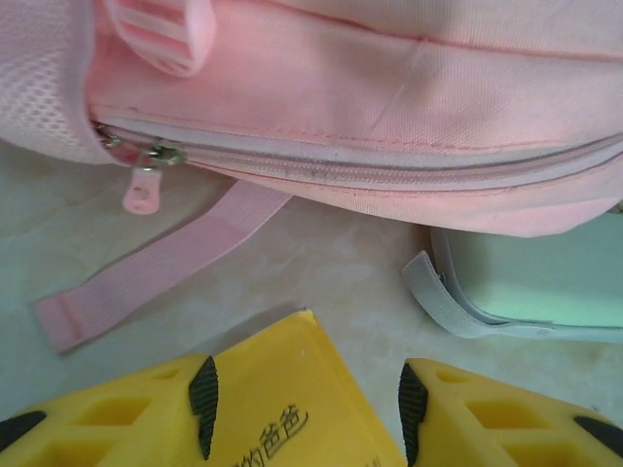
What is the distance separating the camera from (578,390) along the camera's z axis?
0.219m

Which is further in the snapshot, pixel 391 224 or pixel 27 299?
pixel 391 224

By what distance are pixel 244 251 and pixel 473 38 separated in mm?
145

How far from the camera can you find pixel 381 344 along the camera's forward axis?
202 millimetres

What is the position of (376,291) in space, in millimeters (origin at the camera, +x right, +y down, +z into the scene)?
(40, 31, 216)

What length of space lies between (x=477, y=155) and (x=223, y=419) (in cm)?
13.8

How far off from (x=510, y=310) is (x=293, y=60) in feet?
0.499

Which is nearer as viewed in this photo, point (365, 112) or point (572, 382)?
point (365, 112)

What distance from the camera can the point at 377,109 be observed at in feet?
0.381

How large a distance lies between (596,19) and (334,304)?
0.154 meters

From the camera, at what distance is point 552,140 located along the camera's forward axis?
0.381 feet

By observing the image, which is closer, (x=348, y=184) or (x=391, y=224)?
(x=348, y=184)

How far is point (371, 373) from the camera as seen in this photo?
194 millimetres

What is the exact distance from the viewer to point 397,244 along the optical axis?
0.770 ft

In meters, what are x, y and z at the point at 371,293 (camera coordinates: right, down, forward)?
(0.037, 0.032, 0.215)

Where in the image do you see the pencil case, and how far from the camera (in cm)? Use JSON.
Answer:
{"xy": [545, 282], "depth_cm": 19.2}

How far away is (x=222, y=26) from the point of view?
0.115 m

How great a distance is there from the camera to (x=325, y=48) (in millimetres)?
115
